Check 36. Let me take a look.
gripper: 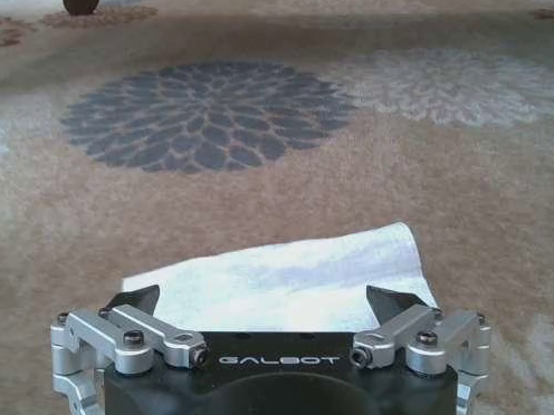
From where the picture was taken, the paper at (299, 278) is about 27.8 cm away.
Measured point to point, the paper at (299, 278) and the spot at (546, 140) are 35.5 cm apart.
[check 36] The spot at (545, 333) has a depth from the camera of 27.0 cm.
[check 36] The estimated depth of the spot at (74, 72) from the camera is 70.2 cm.
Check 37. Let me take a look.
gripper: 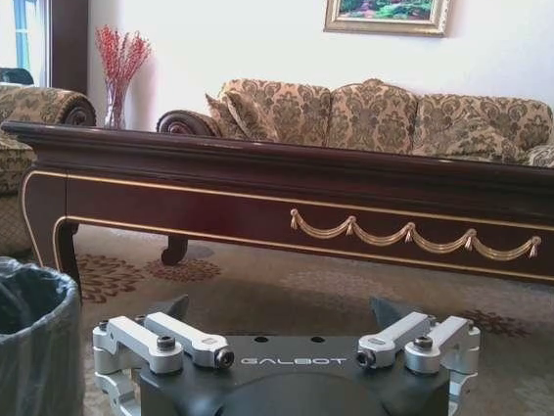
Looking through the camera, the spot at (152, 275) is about 142.4 cm away.
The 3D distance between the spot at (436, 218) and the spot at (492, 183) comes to 11.0 cm.
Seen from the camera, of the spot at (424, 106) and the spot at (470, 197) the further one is the spot at (424, 106).
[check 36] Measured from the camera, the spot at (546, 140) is 47.9 cm away.
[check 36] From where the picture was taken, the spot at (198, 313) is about 26.4 cm away.
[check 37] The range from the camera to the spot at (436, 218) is 72.7 cm.
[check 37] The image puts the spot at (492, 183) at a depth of 68.8 cm.
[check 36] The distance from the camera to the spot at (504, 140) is 47.9 cm.
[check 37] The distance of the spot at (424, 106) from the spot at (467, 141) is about 36.9 cm.
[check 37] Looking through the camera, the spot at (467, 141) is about 220.5 cm away.
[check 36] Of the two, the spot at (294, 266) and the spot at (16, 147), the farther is the spot at (16, 147).
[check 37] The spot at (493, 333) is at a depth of 121.3 cm.
